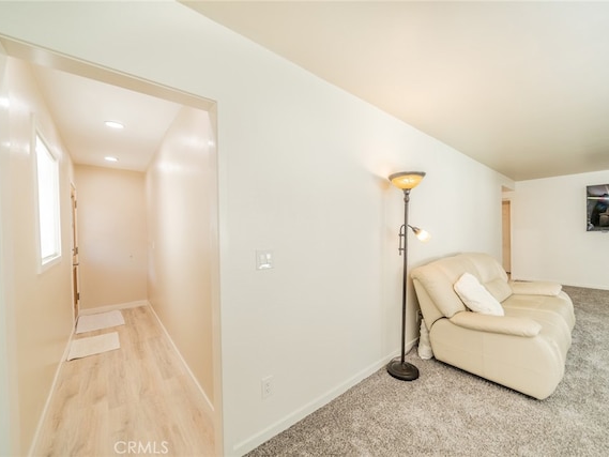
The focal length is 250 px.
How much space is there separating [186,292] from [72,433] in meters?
1.08

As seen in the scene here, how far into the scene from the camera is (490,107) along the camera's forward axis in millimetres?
2201

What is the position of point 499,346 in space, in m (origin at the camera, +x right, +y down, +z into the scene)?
(1.49, 0.90, 1.86)

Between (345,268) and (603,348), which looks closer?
(345,268)

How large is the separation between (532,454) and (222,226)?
7.00 ft

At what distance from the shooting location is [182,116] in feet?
7.32

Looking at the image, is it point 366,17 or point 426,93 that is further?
point 426,93

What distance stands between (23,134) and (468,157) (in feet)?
15.2

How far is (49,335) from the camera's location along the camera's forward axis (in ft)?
6.41

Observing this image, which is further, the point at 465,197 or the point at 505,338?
the point at 465,197

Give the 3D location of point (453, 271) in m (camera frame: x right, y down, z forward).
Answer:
(1.53, 0.44, 2.50)

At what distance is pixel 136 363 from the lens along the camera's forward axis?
2.49 meters

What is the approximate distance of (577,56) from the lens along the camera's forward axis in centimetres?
152

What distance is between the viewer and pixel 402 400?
1.80m

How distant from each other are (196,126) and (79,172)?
340 cm

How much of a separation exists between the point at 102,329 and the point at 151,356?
1328 mm

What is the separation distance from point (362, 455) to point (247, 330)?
94 centimetres

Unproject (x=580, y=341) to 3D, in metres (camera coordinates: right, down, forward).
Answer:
(2.94, 1.21, 2.57)

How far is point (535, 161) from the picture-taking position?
3.99 m

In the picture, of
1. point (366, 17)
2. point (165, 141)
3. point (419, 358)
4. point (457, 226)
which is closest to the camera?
point (366, 17)

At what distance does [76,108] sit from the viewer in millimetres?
2219

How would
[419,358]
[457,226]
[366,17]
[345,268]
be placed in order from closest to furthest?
[366,17] < [345,268] < [419,358] < [457,226]

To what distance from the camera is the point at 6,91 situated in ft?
3.23
